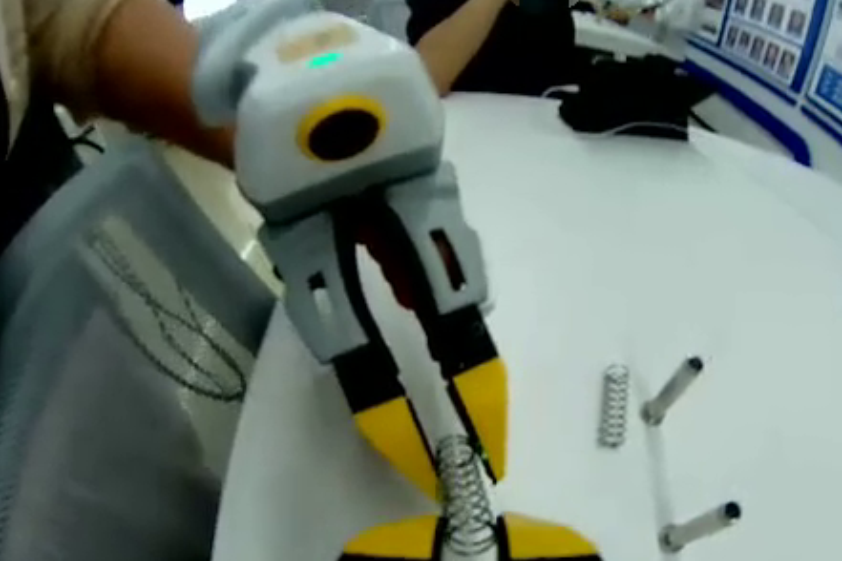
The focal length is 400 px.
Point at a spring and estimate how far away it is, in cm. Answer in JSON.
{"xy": [459, 470], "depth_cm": 13.8}
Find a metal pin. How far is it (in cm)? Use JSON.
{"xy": [653, 409], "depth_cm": 22.2}
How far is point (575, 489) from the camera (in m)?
0.200
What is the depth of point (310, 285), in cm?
14.3
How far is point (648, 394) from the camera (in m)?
0.241
